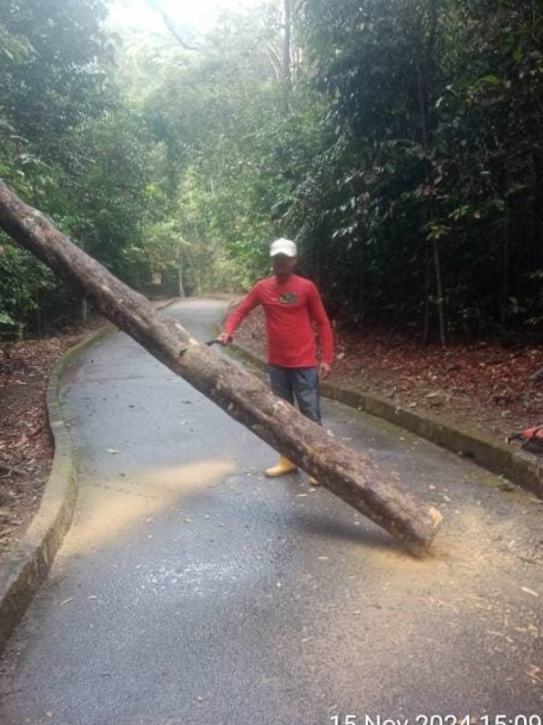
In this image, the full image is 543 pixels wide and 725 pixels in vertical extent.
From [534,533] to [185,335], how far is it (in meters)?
2.99

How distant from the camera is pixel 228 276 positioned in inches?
1540

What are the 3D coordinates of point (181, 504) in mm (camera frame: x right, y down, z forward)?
(-715, 1133, 4554)

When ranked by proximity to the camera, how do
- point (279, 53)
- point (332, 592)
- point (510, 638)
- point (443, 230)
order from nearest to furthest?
1. point (510, 638)
2. point (332, 592)
3. point (443, 230)
4. point (279, 53)

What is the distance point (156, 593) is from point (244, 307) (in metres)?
2.58

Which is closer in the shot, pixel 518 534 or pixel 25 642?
pixel 25 642

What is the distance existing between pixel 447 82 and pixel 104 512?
283 inches

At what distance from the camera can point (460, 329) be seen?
29.0ft

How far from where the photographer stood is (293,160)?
1201 cm

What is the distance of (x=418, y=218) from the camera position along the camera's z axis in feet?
29.0

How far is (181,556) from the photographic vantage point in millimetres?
3689

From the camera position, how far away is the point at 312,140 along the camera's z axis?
1186cm

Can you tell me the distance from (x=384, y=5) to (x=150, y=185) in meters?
19.5

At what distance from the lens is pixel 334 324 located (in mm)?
12043

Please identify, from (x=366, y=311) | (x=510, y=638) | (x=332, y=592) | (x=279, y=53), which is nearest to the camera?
(x=510, y=638)

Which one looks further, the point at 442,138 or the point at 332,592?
the point at 442,138

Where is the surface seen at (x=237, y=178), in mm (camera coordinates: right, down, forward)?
(-1107, -5994, 19011)

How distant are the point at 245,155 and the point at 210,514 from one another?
15162 mm

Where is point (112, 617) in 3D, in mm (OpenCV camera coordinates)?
(-846, 1354, 3031)

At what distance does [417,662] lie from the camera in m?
2.55

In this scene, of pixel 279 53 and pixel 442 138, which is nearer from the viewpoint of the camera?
pixel 442 138

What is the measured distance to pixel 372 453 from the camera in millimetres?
5652

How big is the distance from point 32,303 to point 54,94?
15.6 ft
